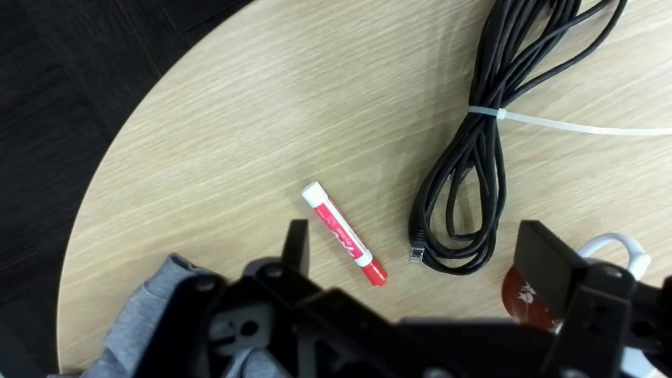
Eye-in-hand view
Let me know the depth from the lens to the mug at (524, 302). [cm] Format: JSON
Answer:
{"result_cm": 34.6}
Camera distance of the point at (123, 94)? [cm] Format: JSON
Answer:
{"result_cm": 103.2}
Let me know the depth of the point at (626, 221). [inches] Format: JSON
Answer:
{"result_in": 14.6}
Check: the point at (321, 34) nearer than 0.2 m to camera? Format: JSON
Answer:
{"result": false}
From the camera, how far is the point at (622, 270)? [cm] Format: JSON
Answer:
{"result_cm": 11.4}
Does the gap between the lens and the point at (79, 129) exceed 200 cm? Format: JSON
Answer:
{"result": false}
